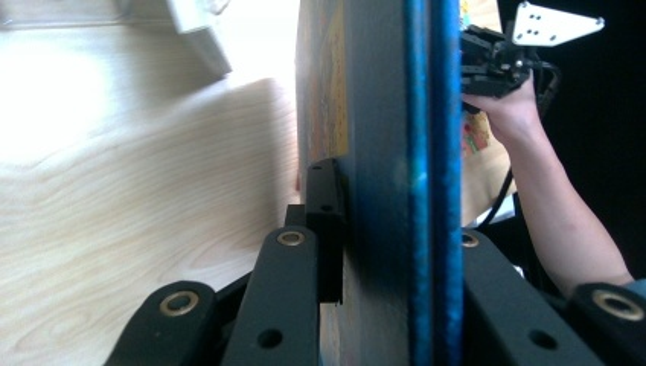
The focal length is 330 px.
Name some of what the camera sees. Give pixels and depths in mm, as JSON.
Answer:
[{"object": "blue book", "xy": [381, 153], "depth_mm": 65}]

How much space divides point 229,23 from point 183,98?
89mm

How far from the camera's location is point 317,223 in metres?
0.085

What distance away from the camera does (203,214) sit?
0.305 metres

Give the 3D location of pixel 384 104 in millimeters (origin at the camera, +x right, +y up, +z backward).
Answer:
(12, 15, -62)

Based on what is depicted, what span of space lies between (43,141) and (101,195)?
54mm

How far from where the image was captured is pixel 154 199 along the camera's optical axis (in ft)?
0.927

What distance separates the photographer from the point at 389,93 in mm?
59

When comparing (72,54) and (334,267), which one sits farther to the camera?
(72,54)

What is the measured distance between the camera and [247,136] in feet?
1.083

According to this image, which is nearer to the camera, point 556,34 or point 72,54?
point 72,54

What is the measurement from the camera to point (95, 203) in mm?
259

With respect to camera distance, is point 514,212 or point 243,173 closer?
point 243,173

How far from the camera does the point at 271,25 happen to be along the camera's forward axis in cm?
34.5

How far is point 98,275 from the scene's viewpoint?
260mm

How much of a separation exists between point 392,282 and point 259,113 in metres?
0.300

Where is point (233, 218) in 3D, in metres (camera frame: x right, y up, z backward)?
(-0.087, -0.035, -0.322)

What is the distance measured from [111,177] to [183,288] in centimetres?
24.8
